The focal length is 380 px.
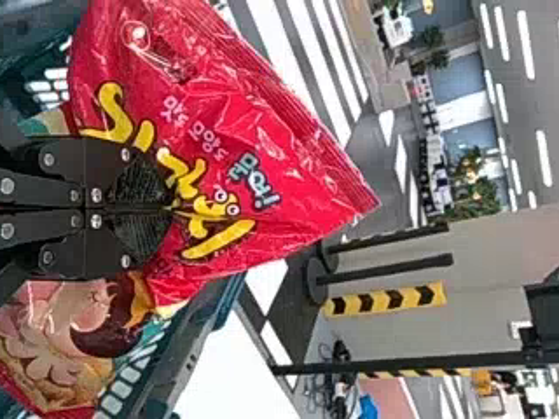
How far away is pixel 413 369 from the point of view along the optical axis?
5.047 feet

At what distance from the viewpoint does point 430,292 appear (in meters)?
2.276

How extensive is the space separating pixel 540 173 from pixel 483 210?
1.555 m

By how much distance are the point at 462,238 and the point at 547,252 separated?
0.532 meters

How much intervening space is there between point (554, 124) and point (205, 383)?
7.691 metres

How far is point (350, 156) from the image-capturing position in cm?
413.9

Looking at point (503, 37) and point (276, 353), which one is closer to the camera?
point (276, 353)

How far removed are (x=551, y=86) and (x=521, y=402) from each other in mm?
7862

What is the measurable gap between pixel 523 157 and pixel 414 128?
2947mm

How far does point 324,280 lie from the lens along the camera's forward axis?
249.8 centimetres

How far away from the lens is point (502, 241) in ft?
7.970

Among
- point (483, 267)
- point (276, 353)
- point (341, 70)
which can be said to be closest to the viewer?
point (276, 353)

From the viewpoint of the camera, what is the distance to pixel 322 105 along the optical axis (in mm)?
3636

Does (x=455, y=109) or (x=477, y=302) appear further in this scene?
(x=455, y=109)

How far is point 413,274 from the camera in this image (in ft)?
8.147

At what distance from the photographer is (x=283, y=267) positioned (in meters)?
2.240

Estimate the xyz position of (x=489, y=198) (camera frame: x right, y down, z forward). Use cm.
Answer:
(523.9, -28.2, 923.6)

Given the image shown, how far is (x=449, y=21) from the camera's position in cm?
1218.6

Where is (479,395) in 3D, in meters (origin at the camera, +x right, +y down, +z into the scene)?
(4.833, 4.504, 8.960)

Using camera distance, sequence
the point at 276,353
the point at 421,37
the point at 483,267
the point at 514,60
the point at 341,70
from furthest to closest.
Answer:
the point at 421,37 > the point at 514,60 > the point at 341,70 > the point at 483,267 > the point at 276,353

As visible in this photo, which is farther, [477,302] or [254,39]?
[254,39]

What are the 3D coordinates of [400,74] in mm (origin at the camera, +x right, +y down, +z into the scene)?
(2346, -2618, 7216)

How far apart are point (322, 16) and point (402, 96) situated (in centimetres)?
225.4
